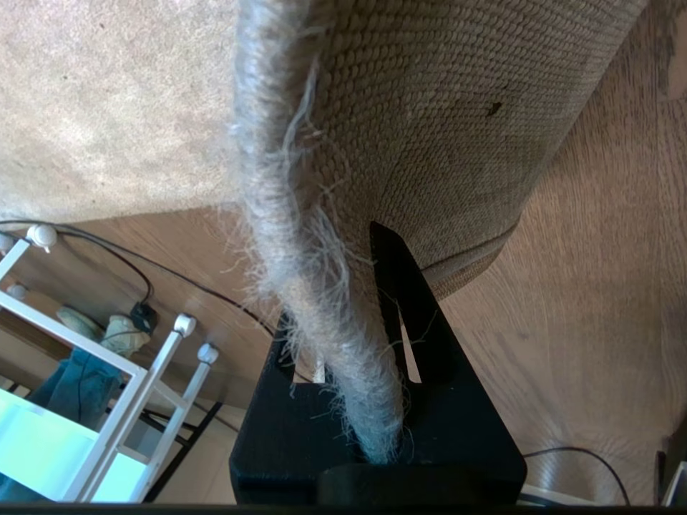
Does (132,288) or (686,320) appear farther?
(132,288)

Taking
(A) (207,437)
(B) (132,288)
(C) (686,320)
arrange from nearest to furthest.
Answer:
(C) (686,320) < (B) (132,288) < (A) (207,437)

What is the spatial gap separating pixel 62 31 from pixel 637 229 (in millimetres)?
527

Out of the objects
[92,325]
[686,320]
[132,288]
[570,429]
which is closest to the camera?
[686,320]

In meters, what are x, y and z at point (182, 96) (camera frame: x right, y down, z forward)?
(-0.152, -0.150, 0.427)

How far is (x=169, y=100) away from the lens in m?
0.435

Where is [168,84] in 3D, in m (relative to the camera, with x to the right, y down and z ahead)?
(-0.161, -0.159, 0.418)

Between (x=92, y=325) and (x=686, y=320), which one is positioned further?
(x=92, y=325)

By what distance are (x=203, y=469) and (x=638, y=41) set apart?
1829mm

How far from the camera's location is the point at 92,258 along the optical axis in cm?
89.8

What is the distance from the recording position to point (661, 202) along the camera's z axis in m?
0.369

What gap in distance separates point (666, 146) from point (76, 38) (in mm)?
484

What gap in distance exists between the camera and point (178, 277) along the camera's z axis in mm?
813

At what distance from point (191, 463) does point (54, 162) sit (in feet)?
4.439

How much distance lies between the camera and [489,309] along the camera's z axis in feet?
1.890

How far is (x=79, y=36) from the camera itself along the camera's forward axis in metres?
0.403

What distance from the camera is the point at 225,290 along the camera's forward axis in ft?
2.602

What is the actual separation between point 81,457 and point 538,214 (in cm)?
96.3

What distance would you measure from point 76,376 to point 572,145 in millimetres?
1178

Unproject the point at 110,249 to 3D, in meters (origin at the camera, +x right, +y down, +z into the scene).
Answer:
(-0.424, -0.015, 0.815)

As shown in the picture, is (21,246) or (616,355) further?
(21,246)

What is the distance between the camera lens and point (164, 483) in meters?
1.543

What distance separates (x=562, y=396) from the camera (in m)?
0.692
